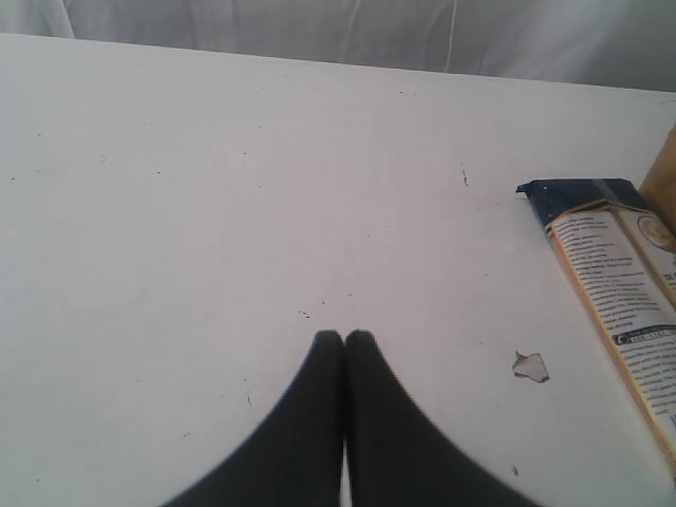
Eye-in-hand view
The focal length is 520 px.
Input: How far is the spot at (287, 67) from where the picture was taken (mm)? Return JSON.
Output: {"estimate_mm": 684}
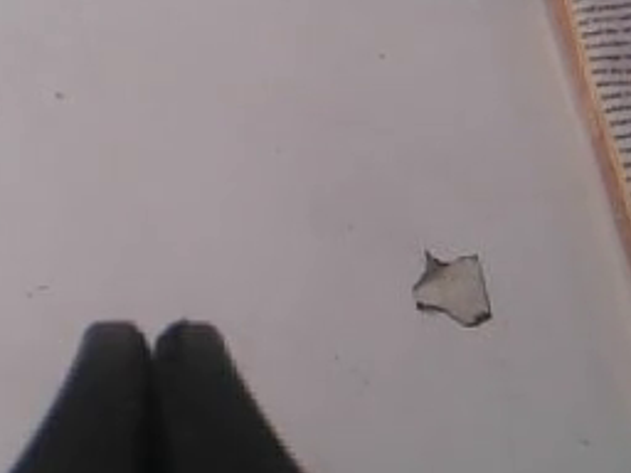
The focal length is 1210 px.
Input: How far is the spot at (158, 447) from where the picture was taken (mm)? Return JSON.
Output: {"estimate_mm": 93}
